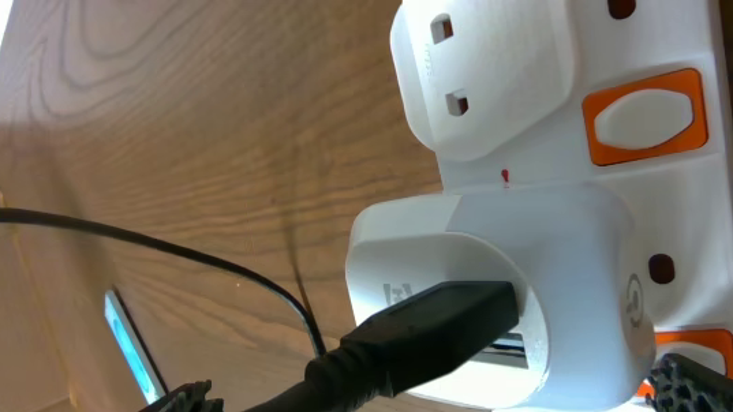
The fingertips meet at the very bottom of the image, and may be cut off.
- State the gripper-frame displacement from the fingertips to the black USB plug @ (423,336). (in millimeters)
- right 2 mm, up 34 mm, back 21 mm
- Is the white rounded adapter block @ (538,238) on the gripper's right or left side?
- right
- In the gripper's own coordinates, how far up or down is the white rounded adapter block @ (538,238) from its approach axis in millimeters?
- up 40 mm
